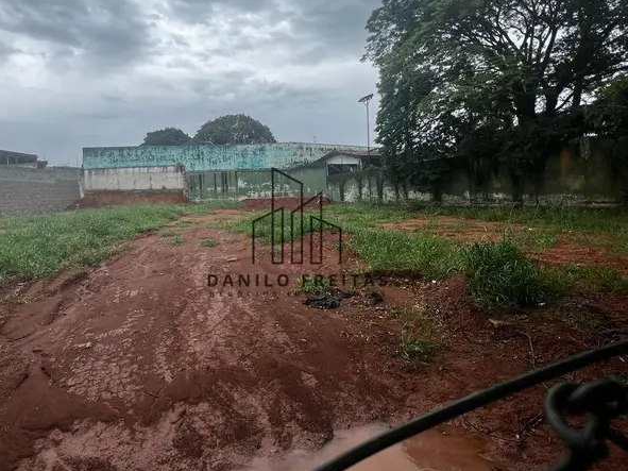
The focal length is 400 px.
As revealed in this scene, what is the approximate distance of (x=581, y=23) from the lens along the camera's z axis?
10.0 m

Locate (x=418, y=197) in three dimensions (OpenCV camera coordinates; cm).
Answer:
(328, -128, 1339)

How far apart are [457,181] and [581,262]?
7.69m

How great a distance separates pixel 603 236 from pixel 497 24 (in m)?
7.18

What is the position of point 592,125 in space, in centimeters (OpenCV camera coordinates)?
(598, -242, 931)

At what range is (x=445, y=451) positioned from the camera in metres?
2.36

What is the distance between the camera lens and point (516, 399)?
265 cm

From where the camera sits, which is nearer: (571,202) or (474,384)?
(474,384)

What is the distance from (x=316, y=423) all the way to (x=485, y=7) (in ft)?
37.1

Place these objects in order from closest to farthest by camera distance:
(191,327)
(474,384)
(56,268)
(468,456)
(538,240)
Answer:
(468,456), (474,384), (191,327), (56,268), (538,240)

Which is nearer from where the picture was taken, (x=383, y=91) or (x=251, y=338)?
(x=251, y=338)

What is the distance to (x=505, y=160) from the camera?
1057 cm

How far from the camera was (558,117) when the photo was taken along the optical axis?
32.3 ft

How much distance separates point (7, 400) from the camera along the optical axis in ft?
8.23

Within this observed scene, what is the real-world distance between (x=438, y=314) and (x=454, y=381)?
2.88 ft

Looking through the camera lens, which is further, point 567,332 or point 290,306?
point 290,306

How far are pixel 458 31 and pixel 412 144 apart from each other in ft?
10.7

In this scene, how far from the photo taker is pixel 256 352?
313 centimetres

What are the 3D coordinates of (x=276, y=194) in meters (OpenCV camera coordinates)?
(-2.06, -2.25, 21.21)

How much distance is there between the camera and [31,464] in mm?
2107

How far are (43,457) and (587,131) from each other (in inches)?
446

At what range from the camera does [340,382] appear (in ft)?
9.50

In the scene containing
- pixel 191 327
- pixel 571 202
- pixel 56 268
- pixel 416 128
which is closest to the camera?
pixel 191 327
